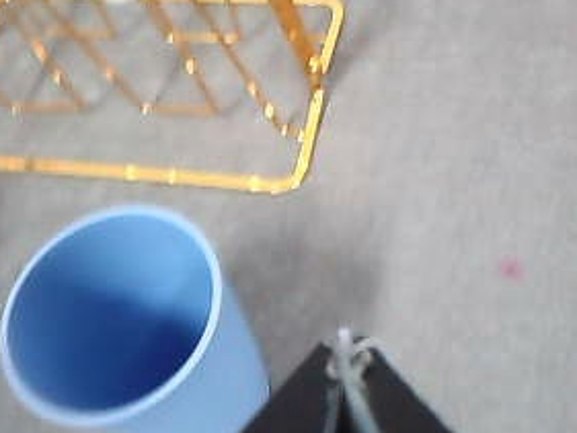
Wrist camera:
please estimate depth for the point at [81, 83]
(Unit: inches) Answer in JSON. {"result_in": 21.3}
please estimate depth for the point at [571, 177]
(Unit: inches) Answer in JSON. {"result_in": 17.1}
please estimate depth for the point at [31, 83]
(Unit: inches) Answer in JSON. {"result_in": 21.7}
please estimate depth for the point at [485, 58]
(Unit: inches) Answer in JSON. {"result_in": 18.9}
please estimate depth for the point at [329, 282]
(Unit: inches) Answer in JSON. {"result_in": 17.3}
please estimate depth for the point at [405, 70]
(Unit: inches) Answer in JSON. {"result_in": 19.2}
